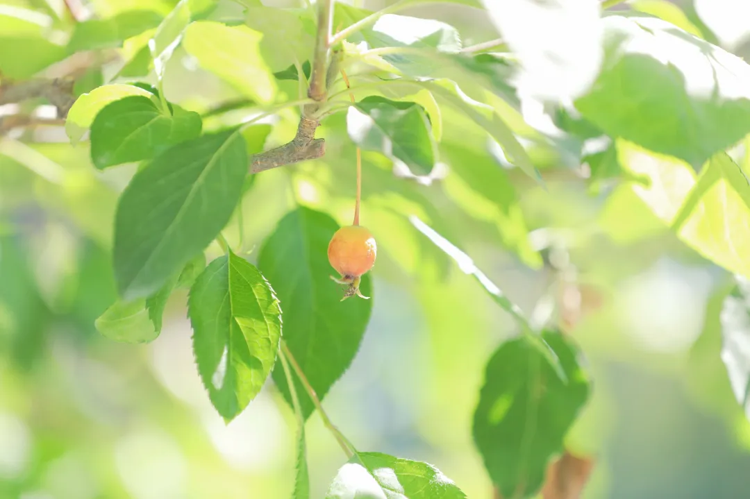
bigger one among the ripening crabapple located at x=352, y=257 and the green leaf located at x=313, y=301	green leaf
longest side of the fruit stem located at x=357, y=159 (cm)	3.5
the ripening crabapple located at x=352, y=257 physical width (cm)	1.0
distance camera to the ripening crabapple located at x=352, y=257 (cm)	24.0
